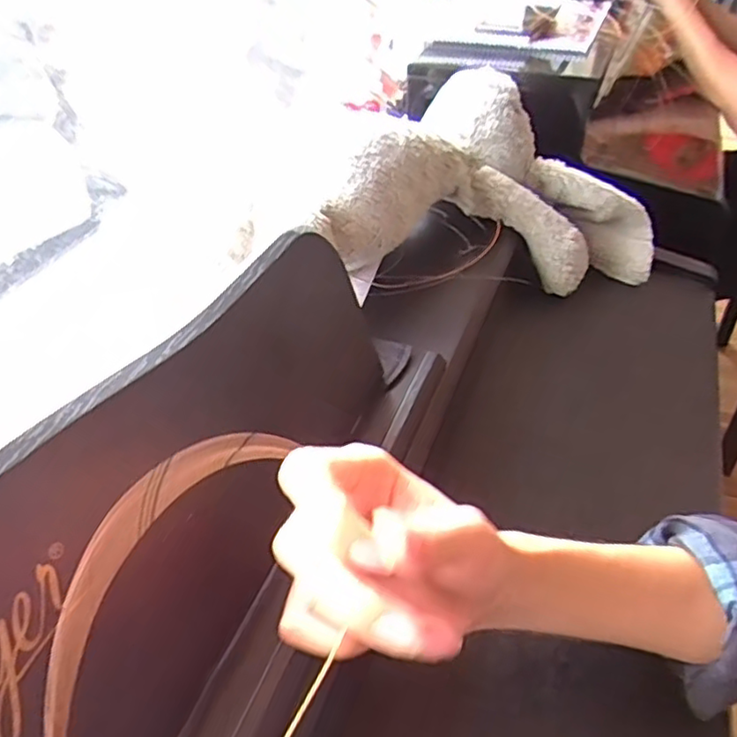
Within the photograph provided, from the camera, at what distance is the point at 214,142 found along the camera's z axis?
1.386m

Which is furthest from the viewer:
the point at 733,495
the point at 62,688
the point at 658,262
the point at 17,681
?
the point at 733,495

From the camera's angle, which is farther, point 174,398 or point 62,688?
point 174,398

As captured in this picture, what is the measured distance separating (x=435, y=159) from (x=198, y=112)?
3.431ft

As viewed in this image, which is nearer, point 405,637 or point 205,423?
point 405,637

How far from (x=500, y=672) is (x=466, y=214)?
39.8 centimetres

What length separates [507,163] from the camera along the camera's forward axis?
1.962 feet

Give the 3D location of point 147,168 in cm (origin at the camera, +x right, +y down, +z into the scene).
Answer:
(-48.4, -43.8, 142.2)

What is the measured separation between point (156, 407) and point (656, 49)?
854 millimetres

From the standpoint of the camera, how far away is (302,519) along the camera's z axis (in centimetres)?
22.7

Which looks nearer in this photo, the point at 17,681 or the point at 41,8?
the point at 17,681

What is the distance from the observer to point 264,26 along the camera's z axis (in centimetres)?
120.8

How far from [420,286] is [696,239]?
2.800 feet

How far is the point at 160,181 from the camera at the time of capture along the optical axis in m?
1.428

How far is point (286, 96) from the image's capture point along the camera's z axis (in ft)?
3.947

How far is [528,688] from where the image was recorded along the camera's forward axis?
0.358 metres

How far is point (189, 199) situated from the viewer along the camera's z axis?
1.347 metres

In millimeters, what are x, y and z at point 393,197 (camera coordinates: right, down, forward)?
(19, -132, 498)

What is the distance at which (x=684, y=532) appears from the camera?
1.165 ft

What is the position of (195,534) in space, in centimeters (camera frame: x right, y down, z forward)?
(-7.3, 7.0, 27.5)

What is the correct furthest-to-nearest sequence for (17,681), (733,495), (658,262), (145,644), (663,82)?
(733,495)
(663,82)
(658,262)
(145,644)
(17,681)

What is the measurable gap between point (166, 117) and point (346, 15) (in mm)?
637

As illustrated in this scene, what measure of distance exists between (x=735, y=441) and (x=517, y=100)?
1154mm
